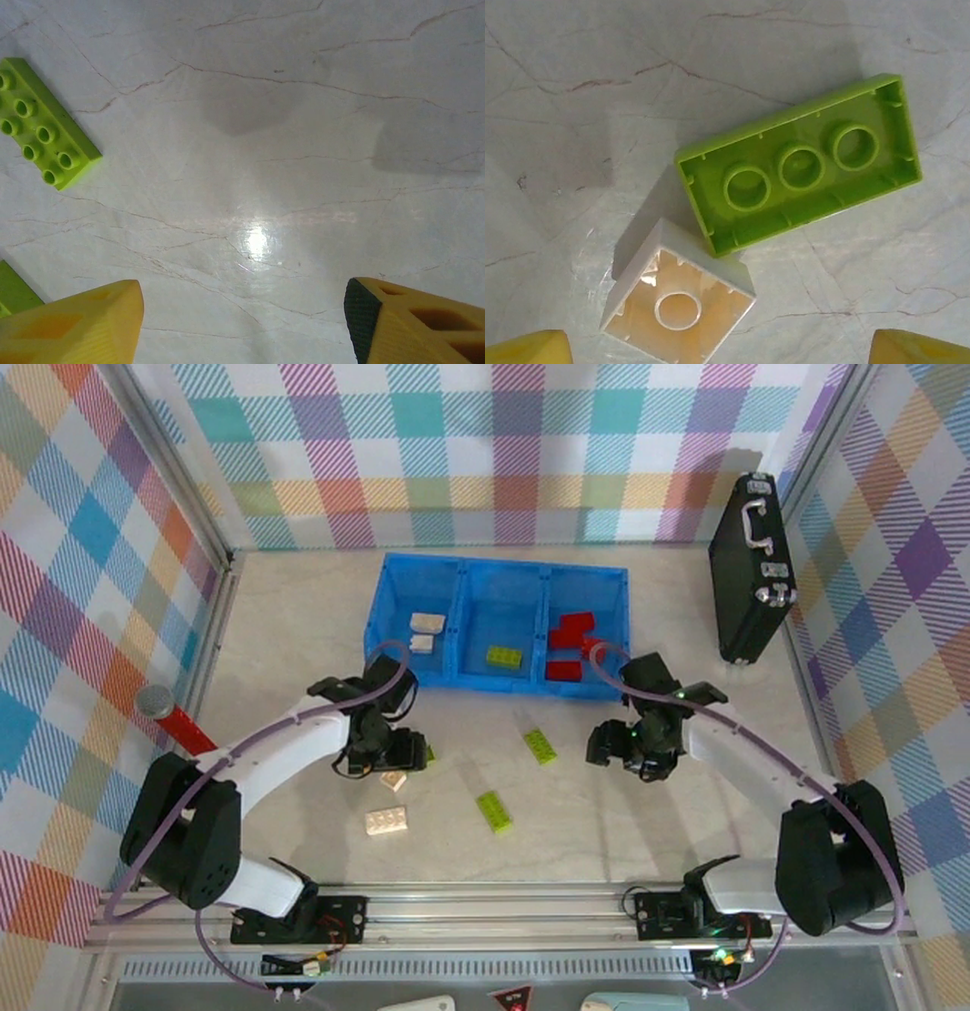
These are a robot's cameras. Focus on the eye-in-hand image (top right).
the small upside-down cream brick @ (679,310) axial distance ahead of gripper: 26 millimeters
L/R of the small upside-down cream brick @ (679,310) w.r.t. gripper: Left
